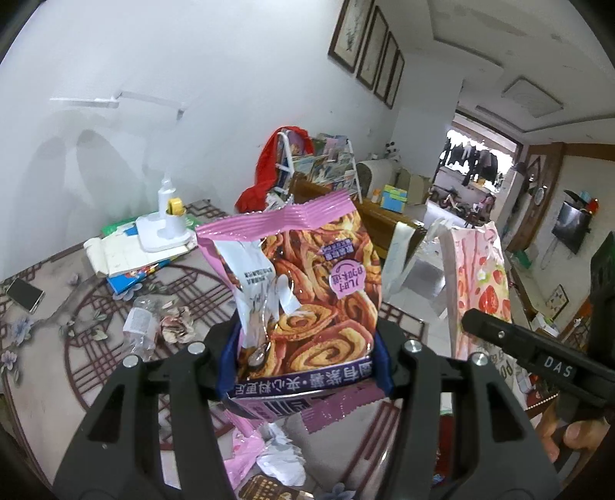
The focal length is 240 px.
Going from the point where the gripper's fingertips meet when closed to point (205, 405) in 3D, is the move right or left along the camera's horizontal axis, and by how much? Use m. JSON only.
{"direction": "left", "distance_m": 0.031}

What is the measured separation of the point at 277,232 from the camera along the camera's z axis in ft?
0.36

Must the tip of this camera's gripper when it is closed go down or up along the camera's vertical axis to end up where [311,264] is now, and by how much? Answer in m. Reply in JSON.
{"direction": "up", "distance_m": 0.025}

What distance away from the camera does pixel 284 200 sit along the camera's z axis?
1.16 metres

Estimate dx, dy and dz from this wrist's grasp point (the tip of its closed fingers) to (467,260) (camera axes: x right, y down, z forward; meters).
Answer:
(0.130, -0.019, 0.027)

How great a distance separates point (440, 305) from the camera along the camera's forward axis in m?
1.86

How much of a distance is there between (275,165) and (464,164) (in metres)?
5.35

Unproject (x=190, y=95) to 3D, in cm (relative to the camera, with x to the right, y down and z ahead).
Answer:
(-37.8, -47.9, 60.2)

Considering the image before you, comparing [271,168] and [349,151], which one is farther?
[349,151]

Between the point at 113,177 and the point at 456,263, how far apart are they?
31.44 inches

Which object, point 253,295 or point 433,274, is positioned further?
point 433,274

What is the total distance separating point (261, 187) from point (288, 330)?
3.491 feet

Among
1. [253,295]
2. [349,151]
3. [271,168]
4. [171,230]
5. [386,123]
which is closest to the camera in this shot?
[253,295]

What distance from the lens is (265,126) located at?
0.99 meters

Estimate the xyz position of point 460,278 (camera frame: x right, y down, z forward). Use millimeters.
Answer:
(119, 29, 153)

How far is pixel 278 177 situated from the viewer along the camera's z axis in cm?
111.3

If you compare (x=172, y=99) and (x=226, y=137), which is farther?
(x=226, y=137)

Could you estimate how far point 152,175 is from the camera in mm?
636

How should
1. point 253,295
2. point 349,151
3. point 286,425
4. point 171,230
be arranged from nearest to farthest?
point 253,295
point 286,425
point 171,230
point 349,151

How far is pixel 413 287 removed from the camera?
201.3 centimetres

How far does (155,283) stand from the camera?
1.508ft

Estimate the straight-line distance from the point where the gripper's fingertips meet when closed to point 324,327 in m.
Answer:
0.04

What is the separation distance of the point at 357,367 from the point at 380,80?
2518 millimetres

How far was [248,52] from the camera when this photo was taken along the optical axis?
0.68 m

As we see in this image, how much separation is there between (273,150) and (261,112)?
19.8 centimetres

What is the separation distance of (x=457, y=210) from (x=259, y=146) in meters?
5.46

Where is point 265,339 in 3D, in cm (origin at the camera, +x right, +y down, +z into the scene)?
(-1.7, 4.1, 9.3)
